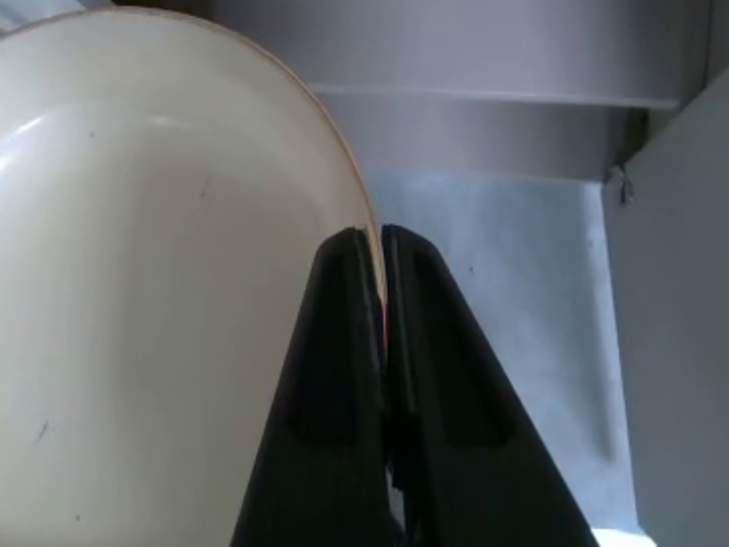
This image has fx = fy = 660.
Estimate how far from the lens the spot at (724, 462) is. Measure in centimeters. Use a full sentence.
From the lens, the spot at (724, 462) is about 42.7 centimeters away.
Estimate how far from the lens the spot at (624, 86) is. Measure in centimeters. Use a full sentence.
From the lens, the spot at (624, 86) is about 50.8 centimeters away.
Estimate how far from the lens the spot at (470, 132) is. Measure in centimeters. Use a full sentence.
From the lens, the spot at (470, 132) is about 78.9 centimeters away.
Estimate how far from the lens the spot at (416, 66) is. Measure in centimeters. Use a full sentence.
From the lens, the spot at (416, 66) is about 54.2 centimeters away.
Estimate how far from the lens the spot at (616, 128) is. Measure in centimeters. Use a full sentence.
From the lens, the spot at (616, 128) is about 76.3 centimeters away.
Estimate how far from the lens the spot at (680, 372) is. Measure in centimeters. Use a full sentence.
From the lens, the spot at (680, 372) is about 51.0 centimeters away.
